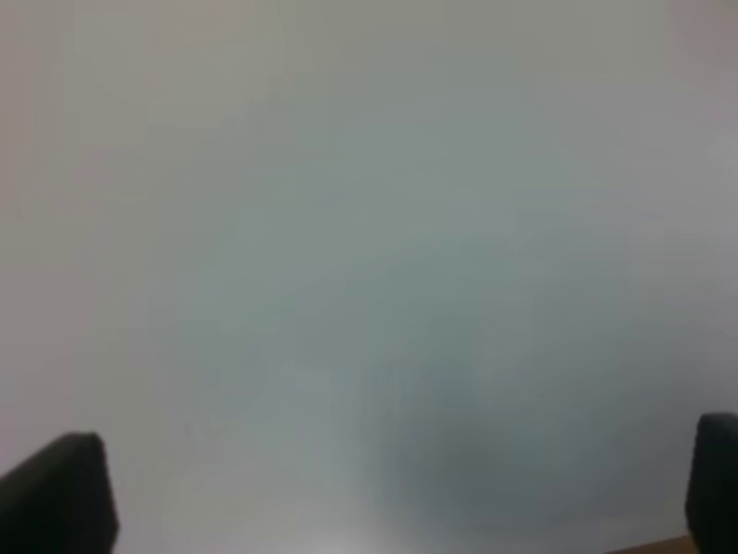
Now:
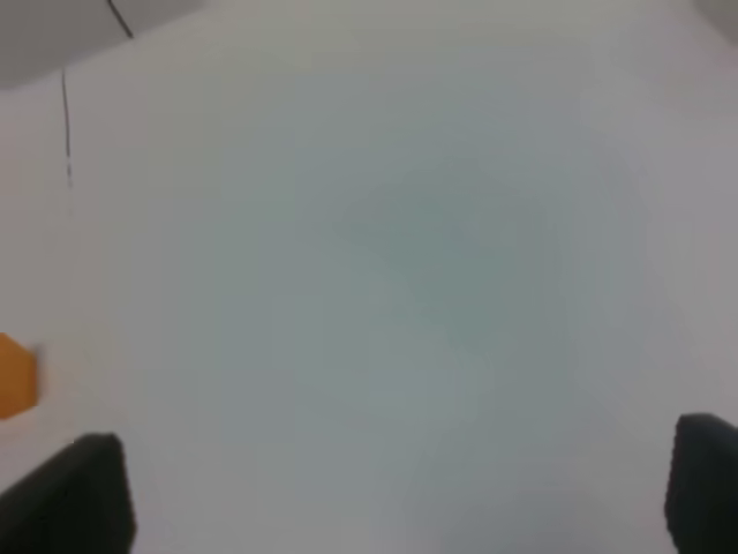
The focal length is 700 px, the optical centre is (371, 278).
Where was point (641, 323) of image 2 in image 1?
[711, 229]
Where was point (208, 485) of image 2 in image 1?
[198, 345]
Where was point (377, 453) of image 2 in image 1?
[390, 337]
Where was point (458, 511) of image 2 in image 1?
[469, 414]
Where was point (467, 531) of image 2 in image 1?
[476, 436]
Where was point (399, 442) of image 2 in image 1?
[416, 329]
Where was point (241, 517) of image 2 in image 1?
[233, 387]
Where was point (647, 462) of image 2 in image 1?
[683, 391]
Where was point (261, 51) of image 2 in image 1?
out of view
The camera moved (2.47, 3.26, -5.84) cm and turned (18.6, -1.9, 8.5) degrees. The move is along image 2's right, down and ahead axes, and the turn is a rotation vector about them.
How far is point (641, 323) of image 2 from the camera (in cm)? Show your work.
In image 1: (711, 229)
Lens distortion: small
With the camera's turn undone = (711, 229) rotated by (-18.6, 1.9, -8.5) degrees = (753, 406)
Shift in x = 753 − 641 = 112 px
Pixels from centre = 753 − 371 = 382 px
Depth = (focal length × move right − pixels from centre × move ahead) ÷ shift = (700 × 2.47 − 382 × (-5.84)) ÷ 112 = (1729 − (-2230.88)) ÷ 112 = 3959.88 ÷ 112 = 35.4 cm
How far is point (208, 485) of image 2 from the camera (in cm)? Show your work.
In image 1: (198, 345)
Lens distortion: small
With the camera's turn undone = (198, 345) rotated by (-18.6, 1.9, -8.5) degrees = (238, 615)
Shift in y = 615 − 485 = 130 px
Pixels from centre = 615 − 278 = 337 px
Depth = (focal length × move down − pixels from centre × move ahead) ÷ shift = (700 × 3.26 − 337 × (-5.84)) ÷ 130 = (2282 − (-1968.08)) ÷ 130 = 4250.08 ÷ 130 = 32.7 cm
